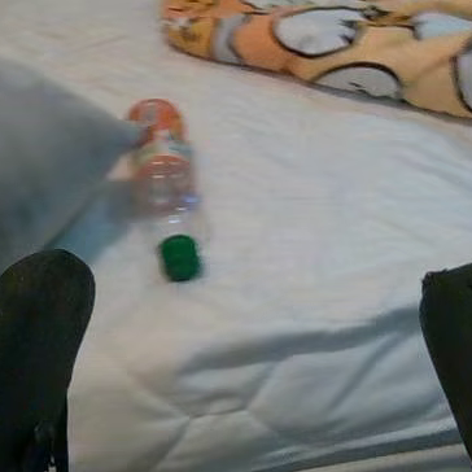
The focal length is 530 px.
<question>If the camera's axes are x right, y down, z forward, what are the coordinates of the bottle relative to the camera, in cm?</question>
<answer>(-4.1, -7.0, 43.5)</answer>
